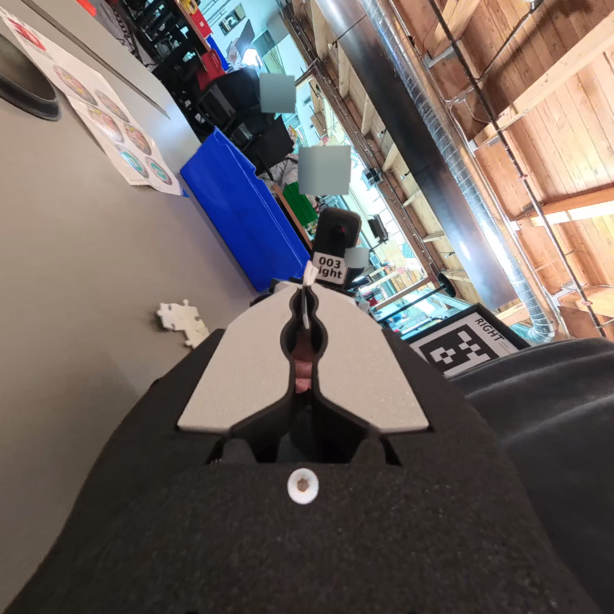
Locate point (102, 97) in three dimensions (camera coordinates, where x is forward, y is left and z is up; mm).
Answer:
(366, 291, 298)

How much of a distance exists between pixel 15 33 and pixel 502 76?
437.8cm

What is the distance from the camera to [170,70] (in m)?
2.657

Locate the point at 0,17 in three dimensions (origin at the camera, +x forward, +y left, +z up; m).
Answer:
(0.265, 0.316, 0.298)

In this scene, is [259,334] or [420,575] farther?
[259,334]

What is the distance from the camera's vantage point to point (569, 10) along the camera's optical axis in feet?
6.939

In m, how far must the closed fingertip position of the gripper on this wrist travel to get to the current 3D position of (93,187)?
0.259

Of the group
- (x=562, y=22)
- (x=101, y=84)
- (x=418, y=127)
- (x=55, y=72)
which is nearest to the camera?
(x=55, y=72)

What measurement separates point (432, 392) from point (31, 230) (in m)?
0.260

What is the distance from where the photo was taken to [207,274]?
0.361m

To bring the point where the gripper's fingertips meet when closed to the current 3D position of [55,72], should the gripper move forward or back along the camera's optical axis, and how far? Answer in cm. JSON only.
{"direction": "forward", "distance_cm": 15.4}

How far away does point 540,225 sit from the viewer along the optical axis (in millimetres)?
3155

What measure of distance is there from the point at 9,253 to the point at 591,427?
0.431 metres

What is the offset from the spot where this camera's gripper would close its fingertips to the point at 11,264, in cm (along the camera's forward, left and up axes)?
(1.3, 17.8, 1.6)

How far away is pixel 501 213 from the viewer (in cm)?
331.2

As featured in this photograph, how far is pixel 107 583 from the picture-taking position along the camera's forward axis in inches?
1.51

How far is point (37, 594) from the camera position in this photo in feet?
0.132

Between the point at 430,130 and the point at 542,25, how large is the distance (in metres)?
1.174

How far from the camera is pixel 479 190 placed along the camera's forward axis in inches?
128.63

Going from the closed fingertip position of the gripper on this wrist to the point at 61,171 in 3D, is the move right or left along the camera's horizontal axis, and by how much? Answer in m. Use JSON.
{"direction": "left", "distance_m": 0.216}

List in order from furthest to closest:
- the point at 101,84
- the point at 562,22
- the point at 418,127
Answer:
1. the point at 418,127
2. the point at 562,22
3. the point at 101,84

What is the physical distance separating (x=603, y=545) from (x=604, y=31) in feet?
10.077

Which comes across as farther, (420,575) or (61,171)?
(61,171)

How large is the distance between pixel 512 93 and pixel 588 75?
0.842 metres

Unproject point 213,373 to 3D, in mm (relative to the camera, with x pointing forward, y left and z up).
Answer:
(77, 28, -20)

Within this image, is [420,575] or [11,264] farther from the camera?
[11,264]

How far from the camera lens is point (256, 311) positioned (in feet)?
0.342
